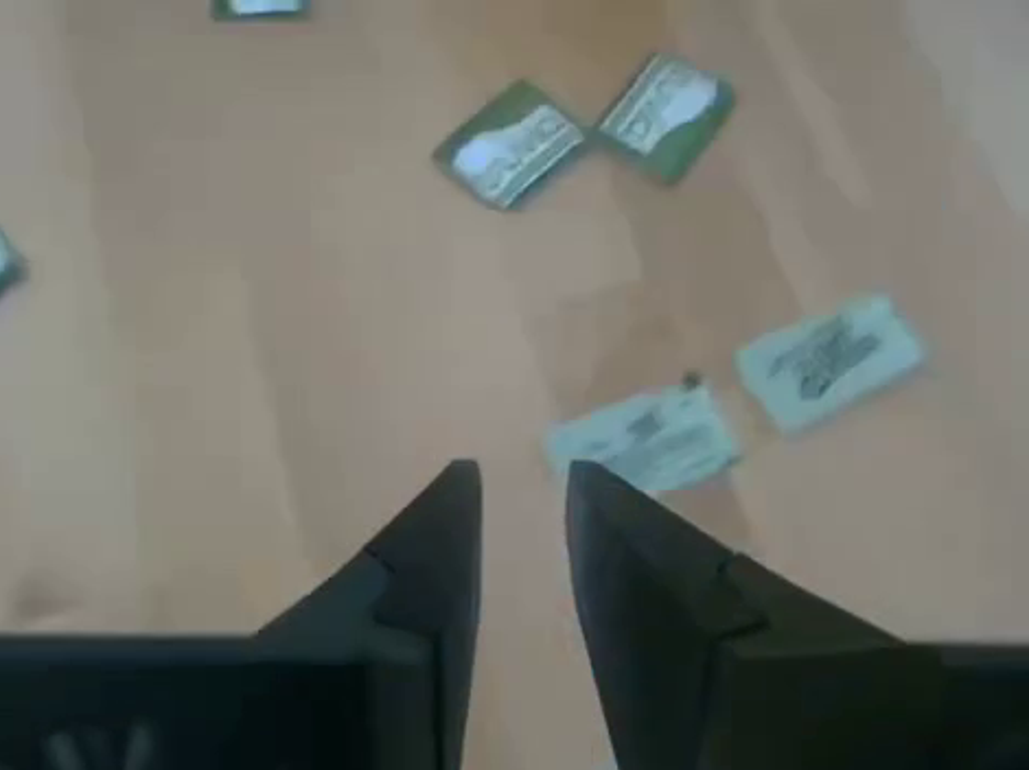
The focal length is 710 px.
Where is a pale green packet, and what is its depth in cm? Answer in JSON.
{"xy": [824, 362], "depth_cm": 24.5}
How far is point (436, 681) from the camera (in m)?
0.070
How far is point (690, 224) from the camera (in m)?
0.261
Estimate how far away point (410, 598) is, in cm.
6.6
